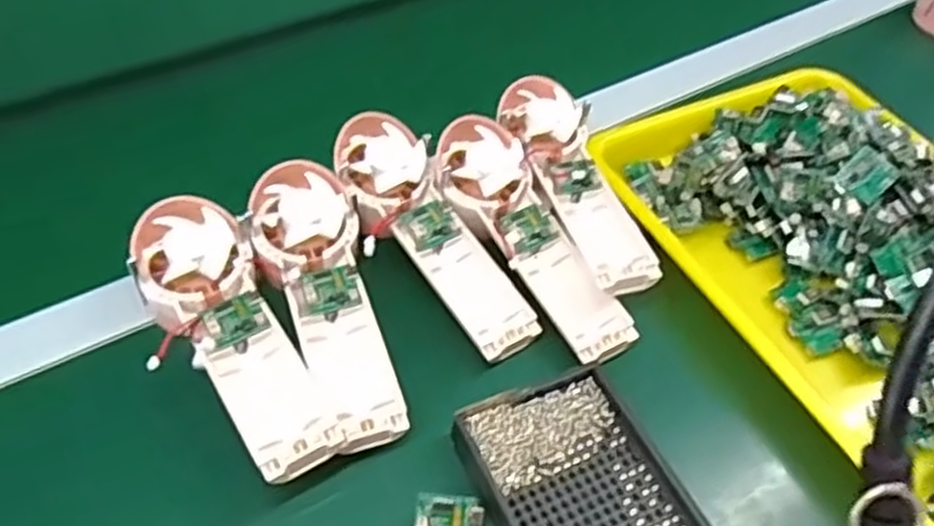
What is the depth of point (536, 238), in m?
0.466
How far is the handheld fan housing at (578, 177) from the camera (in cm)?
50.0
